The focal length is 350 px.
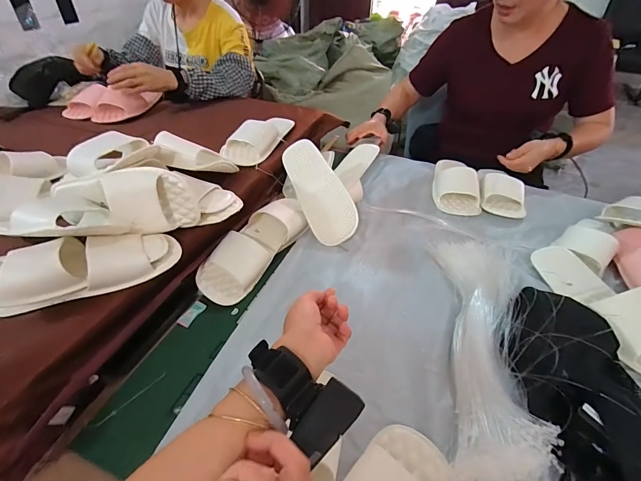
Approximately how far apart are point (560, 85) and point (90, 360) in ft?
3.900

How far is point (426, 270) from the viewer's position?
0.642 meters

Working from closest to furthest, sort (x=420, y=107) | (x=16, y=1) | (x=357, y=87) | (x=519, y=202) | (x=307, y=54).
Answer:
1. (x=519, y=202)
2. (x=420, y=107)
3. (x=357, y=87)
4. (x=16, y=1)
5. (x=307, y=54)

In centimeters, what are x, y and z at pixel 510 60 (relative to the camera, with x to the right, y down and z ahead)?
(51.8, -49.2, 94.9)

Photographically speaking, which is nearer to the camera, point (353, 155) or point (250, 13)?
point (353, 155)

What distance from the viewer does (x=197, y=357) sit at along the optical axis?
1.647 feet

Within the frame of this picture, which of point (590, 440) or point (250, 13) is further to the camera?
point (250, 13)

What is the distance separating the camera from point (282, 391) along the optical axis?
0.284 metres

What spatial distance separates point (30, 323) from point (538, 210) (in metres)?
0.964

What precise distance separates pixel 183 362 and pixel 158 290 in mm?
108

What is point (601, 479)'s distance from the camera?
37.8 centimetres

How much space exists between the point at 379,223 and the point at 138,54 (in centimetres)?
103.7

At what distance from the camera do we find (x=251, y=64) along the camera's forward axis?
1.118m

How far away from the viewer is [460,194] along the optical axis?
82.2 centimetres

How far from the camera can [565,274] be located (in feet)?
2.069

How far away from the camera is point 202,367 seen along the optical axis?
0.490 meters

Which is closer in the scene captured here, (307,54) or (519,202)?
(519,202)

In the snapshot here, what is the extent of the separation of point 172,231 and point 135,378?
0.216m

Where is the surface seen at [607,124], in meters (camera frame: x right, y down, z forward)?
(0.784, -0.317, 0.951)

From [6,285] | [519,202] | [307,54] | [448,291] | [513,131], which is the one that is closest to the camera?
[6,285]

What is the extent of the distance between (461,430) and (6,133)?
117.0cm

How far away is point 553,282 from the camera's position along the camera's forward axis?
2.045 feet

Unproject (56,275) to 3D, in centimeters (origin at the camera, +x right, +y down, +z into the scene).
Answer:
(-31.3, 4.1, 41.4)
